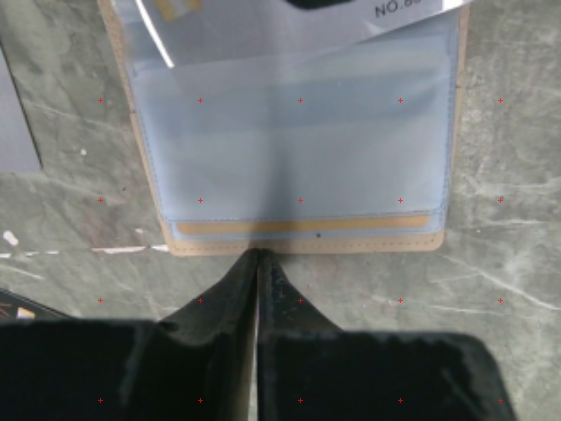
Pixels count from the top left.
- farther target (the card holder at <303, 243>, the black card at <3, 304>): the black card
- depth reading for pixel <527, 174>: 12.6 cm
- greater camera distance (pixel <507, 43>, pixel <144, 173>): pixel <144, 173>
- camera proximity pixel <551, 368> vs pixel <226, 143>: pixel <226, 143>
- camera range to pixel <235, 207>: 14.0 cm
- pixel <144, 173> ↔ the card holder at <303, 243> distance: 6.6 cm
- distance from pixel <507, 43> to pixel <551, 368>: 14.1 cm
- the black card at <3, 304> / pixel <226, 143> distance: 14.5 cm
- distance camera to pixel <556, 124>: 11.7 cm
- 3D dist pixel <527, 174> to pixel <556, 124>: 1.8 cm
